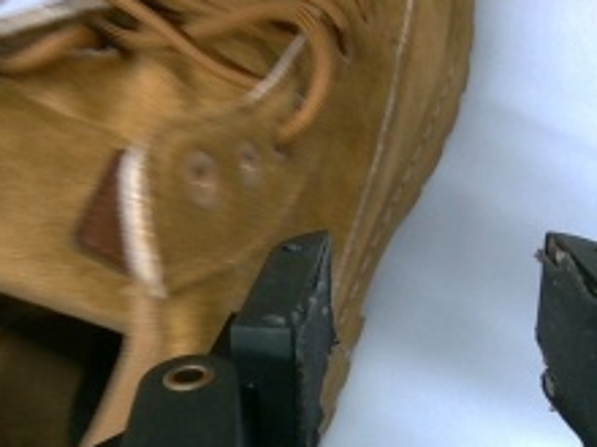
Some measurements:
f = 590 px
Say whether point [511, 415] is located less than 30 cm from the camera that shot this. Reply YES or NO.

YES

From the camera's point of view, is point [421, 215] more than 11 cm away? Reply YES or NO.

YES

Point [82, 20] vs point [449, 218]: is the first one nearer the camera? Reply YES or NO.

YES

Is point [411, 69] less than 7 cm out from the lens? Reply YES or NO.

NO

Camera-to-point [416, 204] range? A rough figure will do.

roughly 23 cm

